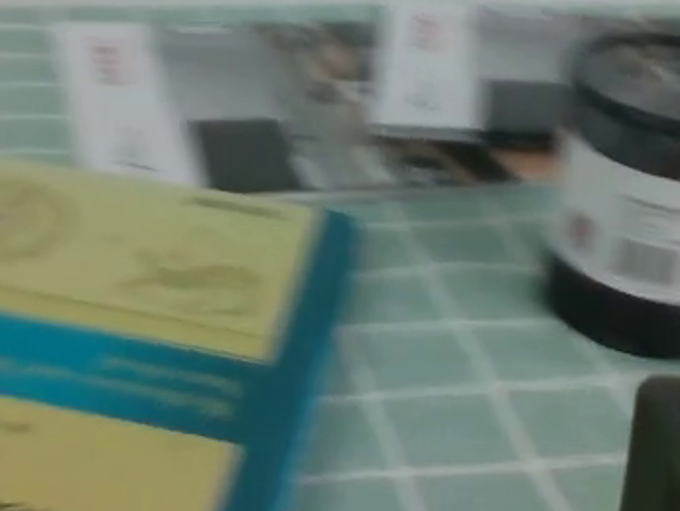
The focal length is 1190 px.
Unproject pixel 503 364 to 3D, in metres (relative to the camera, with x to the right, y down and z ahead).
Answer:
(0.066, 0.044, 0.489)

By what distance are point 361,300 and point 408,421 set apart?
0.265 feet

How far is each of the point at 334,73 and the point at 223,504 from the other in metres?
0.38

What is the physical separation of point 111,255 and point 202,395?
0.10m

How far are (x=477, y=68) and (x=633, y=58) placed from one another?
0.21m

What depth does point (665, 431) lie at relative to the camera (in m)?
0.11

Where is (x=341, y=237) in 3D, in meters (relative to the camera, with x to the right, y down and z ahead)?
(0.001, -0.008, 0.517)

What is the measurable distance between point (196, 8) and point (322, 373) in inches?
15.43

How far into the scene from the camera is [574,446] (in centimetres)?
44.9

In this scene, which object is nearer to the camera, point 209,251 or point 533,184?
point 209,251

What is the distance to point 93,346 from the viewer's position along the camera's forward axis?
0.43m

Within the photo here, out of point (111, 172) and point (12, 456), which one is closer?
point (12, 456)

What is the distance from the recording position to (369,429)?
0.45 meters

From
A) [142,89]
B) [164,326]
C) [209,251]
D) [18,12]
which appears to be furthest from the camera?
[18,12]

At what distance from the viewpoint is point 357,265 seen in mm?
542

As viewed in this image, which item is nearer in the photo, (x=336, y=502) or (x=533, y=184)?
(x=336, y=502)

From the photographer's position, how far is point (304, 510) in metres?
0.41

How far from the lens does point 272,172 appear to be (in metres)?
0.60

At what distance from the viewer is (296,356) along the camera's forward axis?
1.446 ft

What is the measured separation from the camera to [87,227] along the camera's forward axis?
0.50 metres

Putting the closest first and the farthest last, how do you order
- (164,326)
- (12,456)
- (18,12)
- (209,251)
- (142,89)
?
1. (12,456)
2. (164,326)
3. (209,251)
4. (142,89)
5. (18,12)

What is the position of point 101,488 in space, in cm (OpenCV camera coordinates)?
(-7.4, 7.3, 37.2)

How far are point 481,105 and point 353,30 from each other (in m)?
0.14
